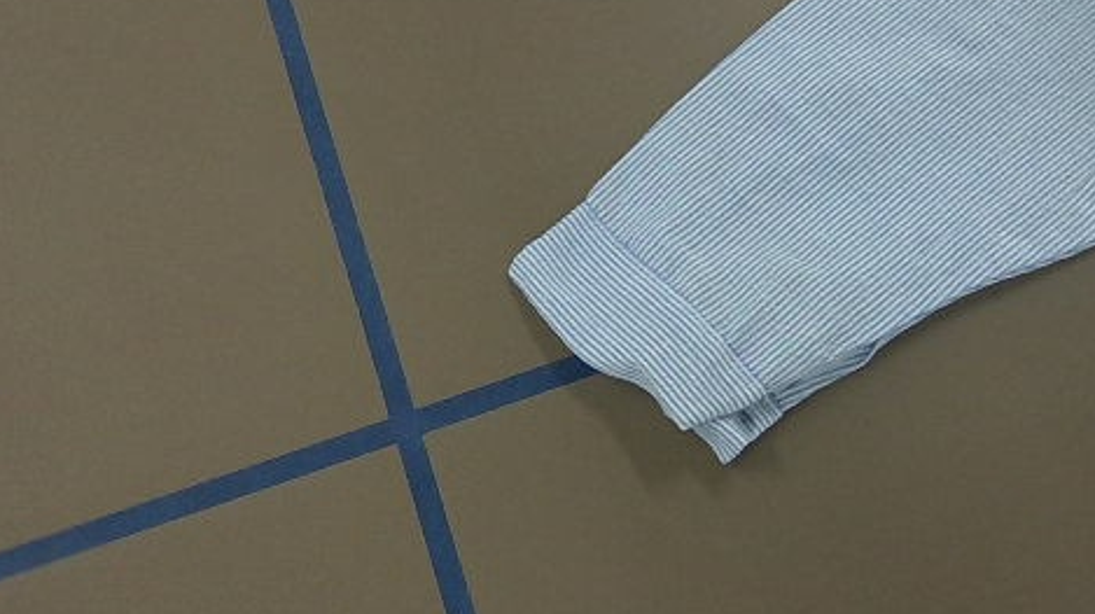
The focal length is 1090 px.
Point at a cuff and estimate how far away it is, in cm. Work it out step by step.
Pixel: (603, 302)
Edge pixels: (541, 236), (747, 443)
Size in the image = √((747 - 541)² + (443 - 236)²) = 292 px
True size ≈ 11.3 cm
Depth = focal length · true size / size in the image = 1090 · 11.3 / 292 = 42.2 cm
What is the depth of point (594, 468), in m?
0.41
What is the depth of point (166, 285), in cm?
42.8
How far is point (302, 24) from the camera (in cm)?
45.9
